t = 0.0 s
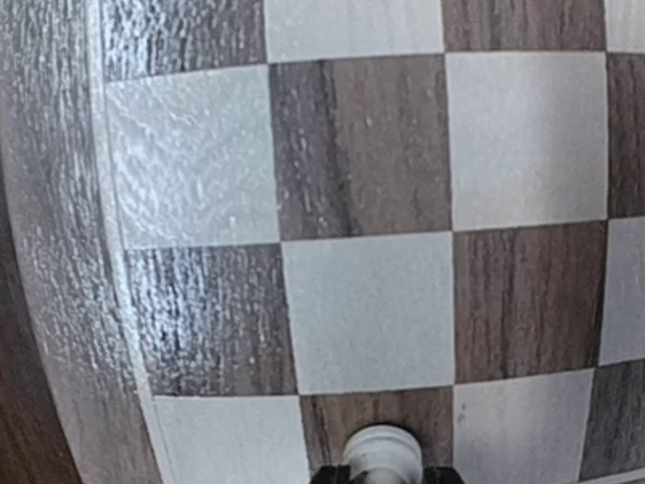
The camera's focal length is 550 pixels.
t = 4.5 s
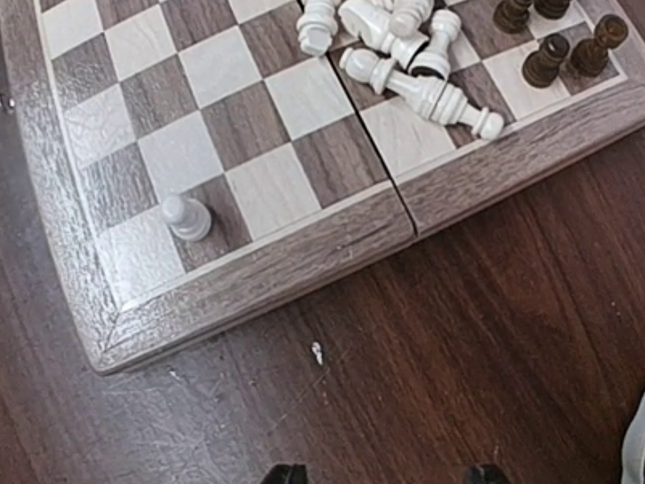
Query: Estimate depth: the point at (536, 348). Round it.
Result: The camera is 22 centimetres from the point at (536, 348).
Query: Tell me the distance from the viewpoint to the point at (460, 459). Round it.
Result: That's 22 centimetres.
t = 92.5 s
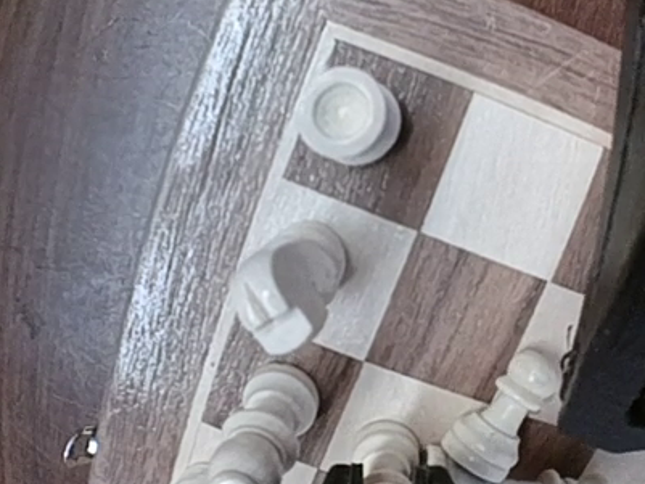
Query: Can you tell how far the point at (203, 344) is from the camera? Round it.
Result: I'd say 12 centimetres.
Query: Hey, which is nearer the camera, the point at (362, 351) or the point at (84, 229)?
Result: The point at (362, 351), by the look of it.
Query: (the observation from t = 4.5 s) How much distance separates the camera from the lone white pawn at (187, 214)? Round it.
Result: 20 centimetres or so.
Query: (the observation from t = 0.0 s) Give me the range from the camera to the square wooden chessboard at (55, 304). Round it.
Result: It's roughly 10 centimetres from the lens.
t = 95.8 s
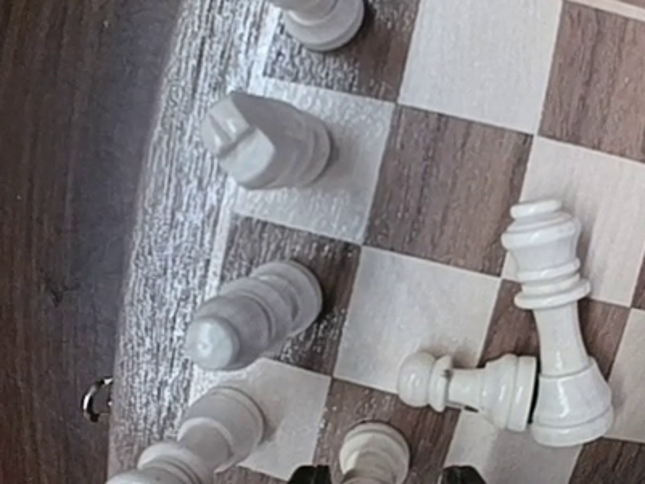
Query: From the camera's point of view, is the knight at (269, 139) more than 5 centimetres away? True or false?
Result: true
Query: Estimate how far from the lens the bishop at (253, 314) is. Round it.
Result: Roughly 9 centimetres.
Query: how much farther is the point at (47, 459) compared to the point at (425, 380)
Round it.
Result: Around 7 centimetres deeper.
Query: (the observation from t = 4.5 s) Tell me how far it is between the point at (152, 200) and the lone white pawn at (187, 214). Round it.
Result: Somewhere around 2 centimetres.
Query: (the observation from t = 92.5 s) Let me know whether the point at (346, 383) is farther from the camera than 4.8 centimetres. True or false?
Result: true
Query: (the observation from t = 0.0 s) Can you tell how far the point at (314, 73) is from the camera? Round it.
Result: Somewhere near 9 centimetres.
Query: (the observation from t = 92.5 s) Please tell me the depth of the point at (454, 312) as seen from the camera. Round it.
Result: 11 centimetres, roughly.
